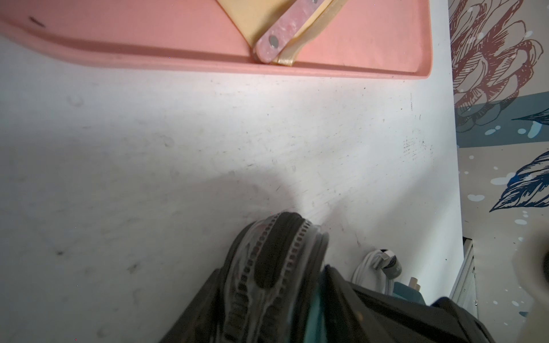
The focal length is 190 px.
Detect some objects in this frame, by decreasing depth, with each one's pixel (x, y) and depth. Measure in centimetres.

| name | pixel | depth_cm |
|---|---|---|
| pink tray | [382, 39] | 19.5 |
| white coiled cable | [375, 259] | 17.3 |
| pink handled knife | [270, 45] | 10.1 |

